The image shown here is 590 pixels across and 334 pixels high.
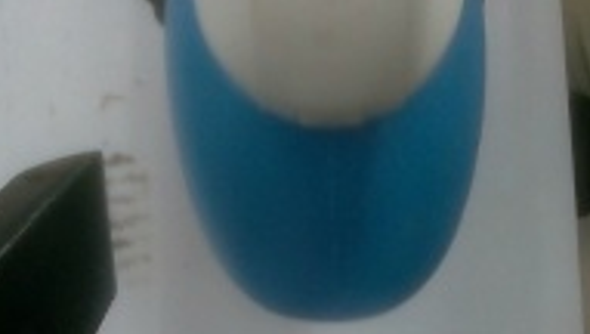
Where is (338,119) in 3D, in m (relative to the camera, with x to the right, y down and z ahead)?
(0.006, -0.006, 0.089)

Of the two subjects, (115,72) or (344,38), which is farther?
(115,72)

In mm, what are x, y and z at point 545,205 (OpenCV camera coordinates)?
(128, 20, 343)

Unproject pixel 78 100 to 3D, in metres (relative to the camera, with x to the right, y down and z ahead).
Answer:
(-0.119, -0.036, 0.368)

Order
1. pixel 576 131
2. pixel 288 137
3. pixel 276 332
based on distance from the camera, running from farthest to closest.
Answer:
pixel 576 131 > pixel 276 332 > pixel 288 137

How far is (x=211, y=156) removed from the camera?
0.10m

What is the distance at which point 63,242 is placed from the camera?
87 millimetres

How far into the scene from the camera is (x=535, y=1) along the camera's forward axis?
34.6cm

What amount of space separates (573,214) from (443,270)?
7.2 cm

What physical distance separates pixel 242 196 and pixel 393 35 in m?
0.03

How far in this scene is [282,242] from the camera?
106 mm

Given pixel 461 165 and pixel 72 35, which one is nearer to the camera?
pixel 461 165

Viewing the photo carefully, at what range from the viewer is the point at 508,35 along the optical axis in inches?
13.65

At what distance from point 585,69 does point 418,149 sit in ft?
1.48

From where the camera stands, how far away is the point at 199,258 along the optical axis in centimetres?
35.9

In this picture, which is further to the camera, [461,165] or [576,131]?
[576,131]

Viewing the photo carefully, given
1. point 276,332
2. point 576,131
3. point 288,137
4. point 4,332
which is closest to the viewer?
point 4,332

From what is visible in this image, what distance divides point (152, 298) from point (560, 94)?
0.24 meters

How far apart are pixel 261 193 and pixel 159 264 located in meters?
0.27

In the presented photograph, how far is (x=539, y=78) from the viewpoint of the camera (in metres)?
0.34

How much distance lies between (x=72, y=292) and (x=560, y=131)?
0.30 metres

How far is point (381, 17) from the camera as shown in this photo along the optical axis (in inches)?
3.29

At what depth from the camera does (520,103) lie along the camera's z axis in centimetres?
34.5
